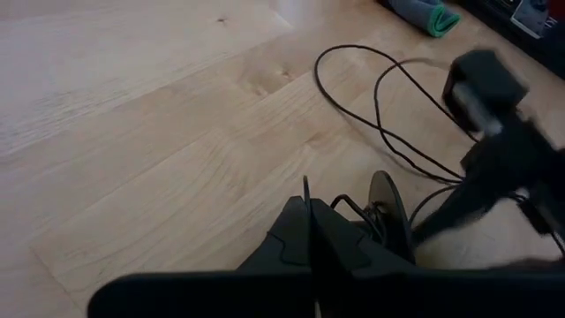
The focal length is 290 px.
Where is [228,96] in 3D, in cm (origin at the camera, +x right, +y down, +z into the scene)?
(-3.8, -4.4, 19.4)

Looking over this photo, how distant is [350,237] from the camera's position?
2.89 inches

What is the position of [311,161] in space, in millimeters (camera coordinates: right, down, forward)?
(18, 0, 189)

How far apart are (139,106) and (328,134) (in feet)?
0.408

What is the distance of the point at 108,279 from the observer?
11.9 centimetres

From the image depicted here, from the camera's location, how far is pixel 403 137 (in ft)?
0.766

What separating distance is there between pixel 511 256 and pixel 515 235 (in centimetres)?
2.2

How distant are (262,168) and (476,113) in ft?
0.416

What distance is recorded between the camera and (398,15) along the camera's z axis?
358mm

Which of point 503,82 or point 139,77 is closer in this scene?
point 503,82

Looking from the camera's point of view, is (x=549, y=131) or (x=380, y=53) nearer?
(x=380, y=53)

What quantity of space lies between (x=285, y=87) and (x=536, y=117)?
1.053ft

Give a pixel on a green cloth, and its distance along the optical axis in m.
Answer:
(433, 18), 0.331 m

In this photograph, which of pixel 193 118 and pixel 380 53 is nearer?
pixel 193 118

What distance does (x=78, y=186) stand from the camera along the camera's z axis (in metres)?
0.134

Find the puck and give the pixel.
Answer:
(388, 212)

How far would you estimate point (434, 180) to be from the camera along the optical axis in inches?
8.63

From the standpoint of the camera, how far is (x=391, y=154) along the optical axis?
0.717 feet

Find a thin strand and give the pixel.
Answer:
(306,187)

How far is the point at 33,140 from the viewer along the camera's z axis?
13.8 cm
